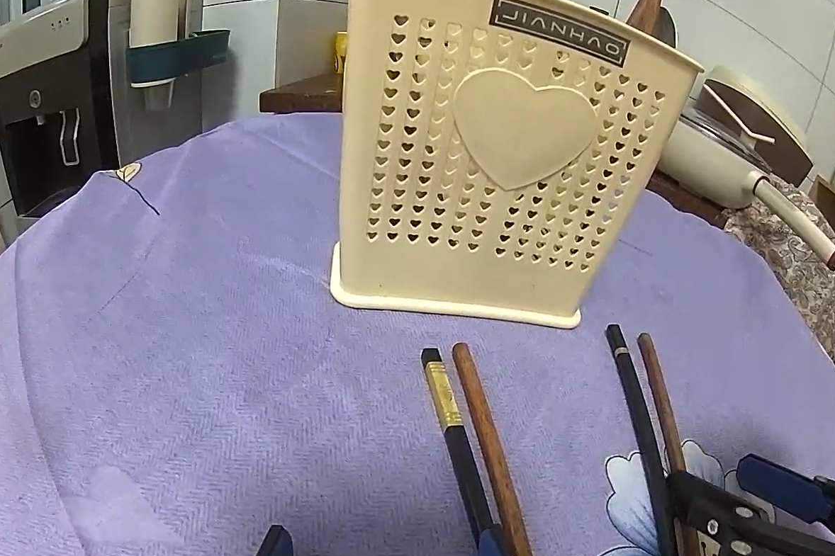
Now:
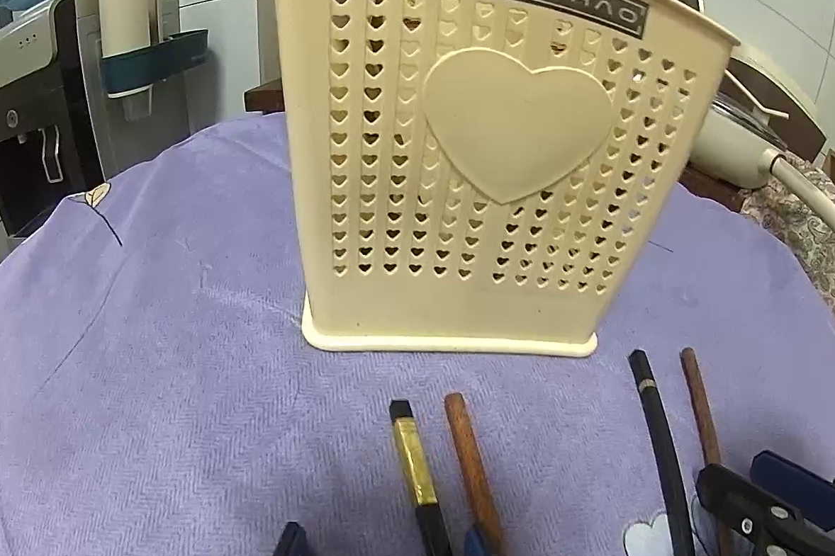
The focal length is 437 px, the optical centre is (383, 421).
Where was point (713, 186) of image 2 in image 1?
[698, 204]
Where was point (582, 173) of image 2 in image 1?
[571, 170]
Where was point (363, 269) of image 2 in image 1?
[391, 237]
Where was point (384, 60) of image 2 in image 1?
[427, 71]
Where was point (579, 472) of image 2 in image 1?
[566, 413]
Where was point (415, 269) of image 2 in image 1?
[432, 240]
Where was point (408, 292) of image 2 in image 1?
[425, 260]
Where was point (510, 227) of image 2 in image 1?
[512, 210]
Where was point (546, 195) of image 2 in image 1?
[541, 185]
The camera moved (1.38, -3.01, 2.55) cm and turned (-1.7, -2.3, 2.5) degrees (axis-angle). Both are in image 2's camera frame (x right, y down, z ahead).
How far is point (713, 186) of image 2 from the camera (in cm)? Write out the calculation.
Match in image 1: (698, 204)
Lens distortion: too large to triangulate
Estimated depth ≈ 43.4 cm
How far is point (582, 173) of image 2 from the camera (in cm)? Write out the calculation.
Match in image 1: (571, 170)
Lens distortion: too large to triangulate
Estimated depth ≈ 11.0 cm
